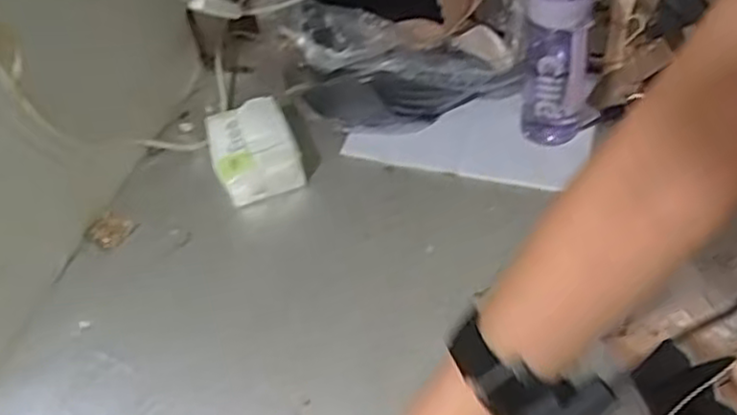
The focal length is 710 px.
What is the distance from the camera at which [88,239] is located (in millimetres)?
825

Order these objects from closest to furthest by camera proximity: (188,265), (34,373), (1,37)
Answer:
(1,37)
(34,373)
(188,265)

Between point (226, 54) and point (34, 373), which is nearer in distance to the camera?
point (34, 373)

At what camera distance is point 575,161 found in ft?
3.292

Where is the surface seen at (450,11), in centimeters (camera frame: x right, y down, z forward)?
(9.7, -23.1, 84.4)

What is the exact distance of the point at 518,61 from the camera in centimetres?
83.3

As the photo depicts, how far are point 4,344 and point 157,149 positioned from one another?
278mm

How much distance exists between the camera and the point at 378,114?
0.878 metres

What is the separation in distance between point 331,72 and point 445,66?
0.134 metres

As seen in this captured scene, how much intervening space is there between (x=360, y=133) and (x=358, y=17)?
14.1 cm

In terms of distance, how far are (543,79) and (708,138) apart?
1.510 feet

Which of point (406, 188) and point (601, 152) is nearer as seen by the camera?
point (601, 152)

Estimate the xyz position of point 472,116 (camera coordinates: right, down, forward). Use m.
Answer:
(0.134, -0.118, 0.928)

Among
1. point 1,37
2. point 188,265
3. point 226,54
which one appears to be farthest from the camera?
point 226,54

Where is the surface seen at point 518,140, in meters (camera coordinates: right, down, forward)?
(0.201, -0.090, 0.963)

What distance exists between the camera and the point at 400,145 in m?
0.911

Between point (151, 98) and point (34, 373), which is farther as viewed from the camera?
point (151, 98)

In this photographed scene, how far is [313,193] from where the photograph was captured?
87.5 centimetres

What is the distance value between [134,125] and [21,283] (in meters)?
0.222

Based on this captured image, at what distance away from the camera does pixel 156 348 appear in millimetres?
729

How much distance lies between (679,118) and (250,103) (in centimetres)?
60.6

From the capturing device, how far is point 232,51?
1094 mm

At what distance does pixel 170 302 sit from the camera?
0.776m
